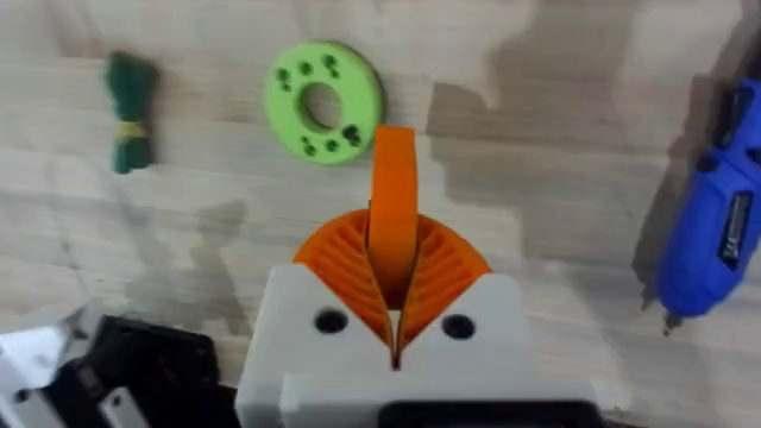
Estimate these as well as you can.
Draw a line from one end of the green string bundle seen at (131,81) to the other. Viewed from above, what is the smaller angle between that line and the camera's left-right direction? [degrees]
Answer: 85
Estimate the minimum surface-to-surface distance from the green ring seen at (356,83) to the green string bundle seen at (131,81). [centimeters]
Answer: 10.5
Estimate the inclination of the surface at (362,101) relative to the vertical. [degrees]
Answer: 88
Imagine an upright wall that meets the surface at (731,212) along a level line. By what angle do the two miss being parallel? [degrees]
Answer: 80
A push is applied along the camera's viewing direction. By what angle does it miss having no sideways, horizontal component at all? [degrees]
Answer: 29
